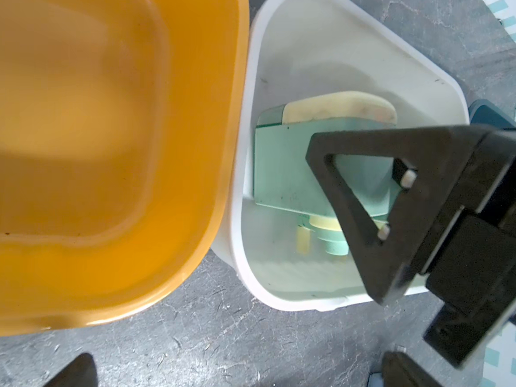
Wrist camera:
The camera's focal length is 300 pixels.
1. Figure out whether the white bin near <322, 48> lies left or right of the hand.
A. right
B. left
A
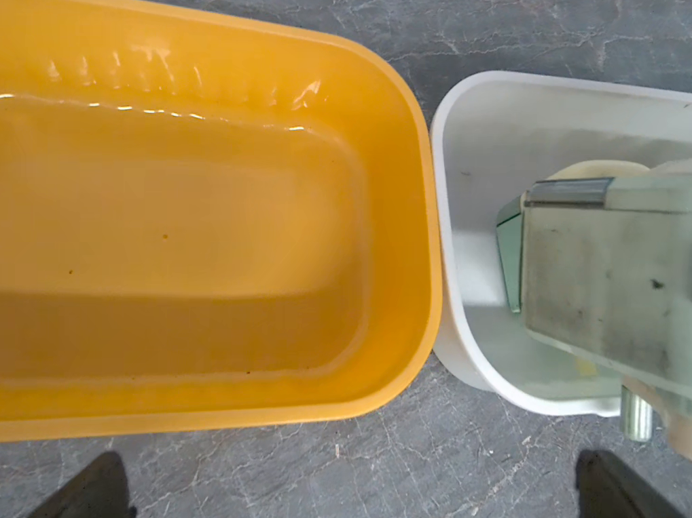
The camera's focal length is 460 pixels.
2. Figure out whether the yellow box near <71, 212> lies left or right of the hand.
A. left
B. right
A
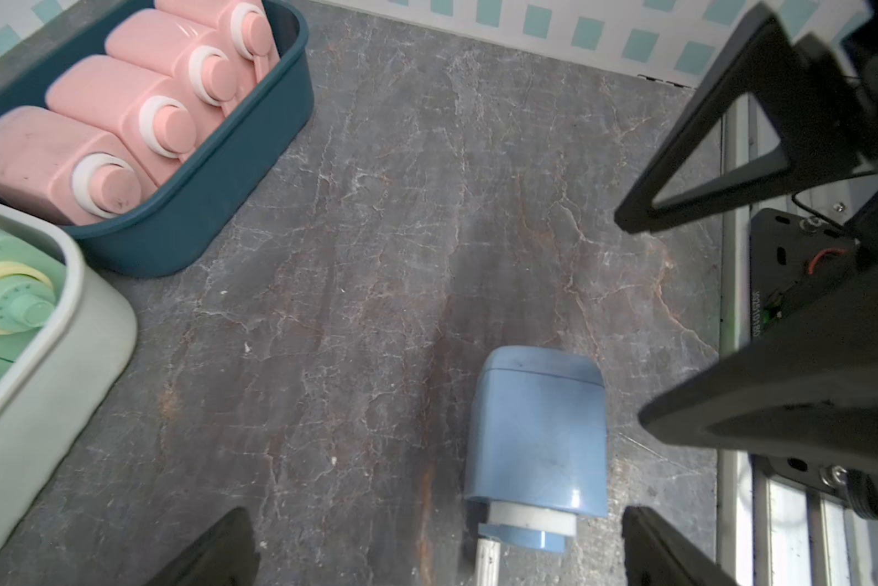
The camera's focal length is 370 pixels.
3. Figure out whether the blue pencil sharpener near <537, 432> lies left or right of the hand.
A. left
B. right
B
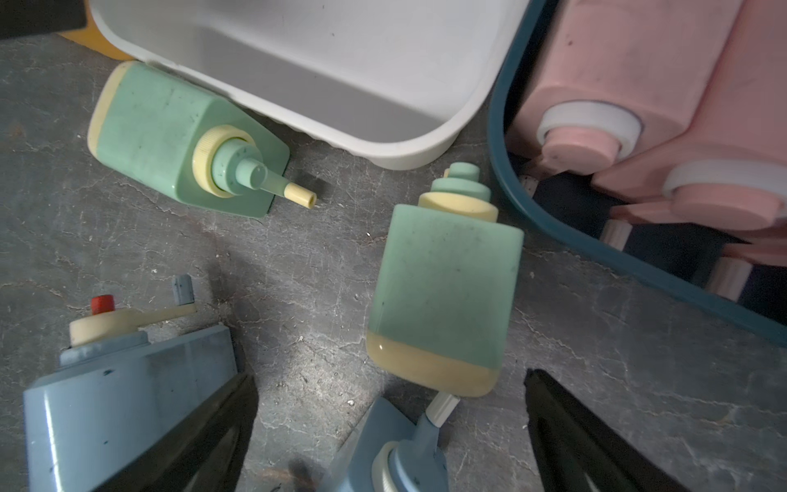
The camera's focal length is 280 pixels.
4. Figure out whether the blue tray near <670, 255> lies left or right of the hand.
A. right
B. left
A
